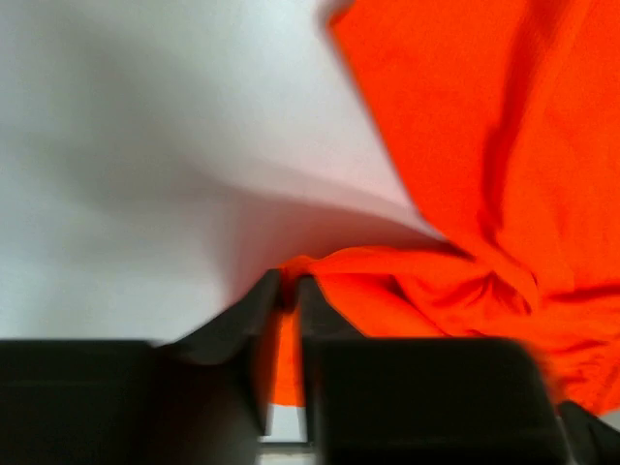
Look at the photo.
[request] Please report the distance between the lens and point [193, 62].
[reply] about 13.3 centimeters
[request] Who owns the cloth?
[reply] Can't tell from the photo.
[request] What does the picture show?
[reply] A dark gripper at the bottom of the view is pinching the edge of a bright red-orange cloth lying on a pale surface.
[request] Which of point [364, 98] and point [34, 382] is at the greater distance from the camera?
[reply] point [364, 98]
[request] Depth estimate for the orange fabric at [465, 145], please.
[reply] about 17.5 centimeters
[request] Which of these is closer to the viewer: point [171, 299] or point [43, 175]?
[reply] point [43, 175]
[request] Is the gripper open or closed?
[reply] Closed, or nearly so.
